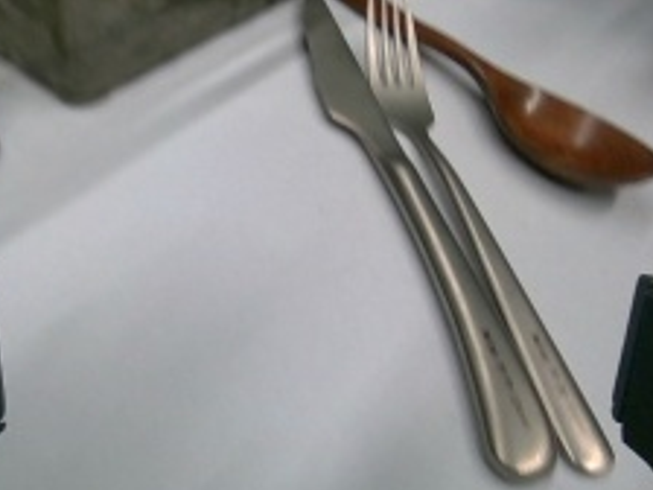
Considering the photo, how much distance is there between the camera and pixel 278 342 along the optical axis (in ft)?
0.557

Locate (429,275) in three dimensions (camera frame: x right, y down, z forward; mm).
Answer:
(30, 9, 196)

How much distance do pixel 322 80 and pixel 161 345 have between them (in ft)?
0.436

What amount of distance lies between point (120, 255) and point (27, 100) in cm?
8.1

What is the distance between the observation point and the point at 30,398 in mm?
144

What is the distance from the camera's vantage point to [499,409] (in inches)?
6.45

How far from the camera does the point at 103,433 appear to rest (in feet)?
0.467

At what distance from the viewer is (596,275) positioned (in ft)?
0.695

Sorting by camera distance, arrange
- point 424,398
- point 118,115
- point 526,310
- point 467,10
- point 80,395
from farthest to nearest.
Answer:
point 467,10 > point 118,115 > point 526,310 > point 424,398 > point 80,395

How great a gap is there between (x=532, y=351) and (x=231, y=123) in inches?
4.95

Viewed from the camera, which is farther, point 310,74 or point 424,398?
point 310,74

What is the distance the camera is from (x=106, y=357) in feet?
0.510

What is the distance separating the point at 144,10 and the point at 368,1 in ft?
0.390

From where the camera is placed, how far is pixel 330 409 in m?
0.159

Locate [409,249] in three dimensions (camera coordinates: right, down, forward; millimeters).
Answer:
(25, 1, 203)

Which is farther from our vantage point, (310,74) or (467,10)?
(467,10)

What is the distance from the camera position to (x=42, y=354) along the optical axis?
15.2 centimetres
